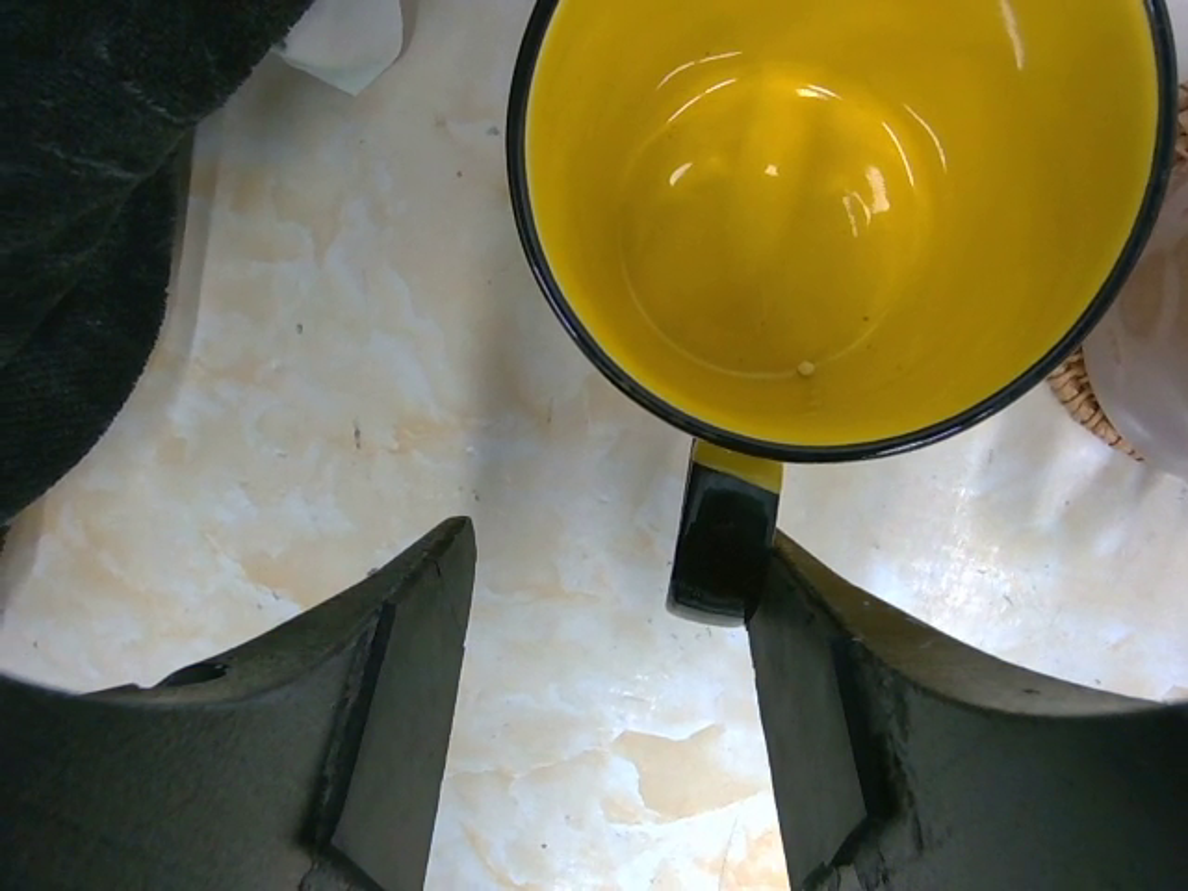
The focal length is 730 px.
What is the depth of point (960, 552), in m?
0.19
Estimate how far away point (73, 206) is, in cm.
13.4
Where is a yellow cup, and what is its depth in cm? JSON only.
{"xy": [836, 206], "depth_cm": 17.4}
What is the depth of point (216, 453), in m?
0.21
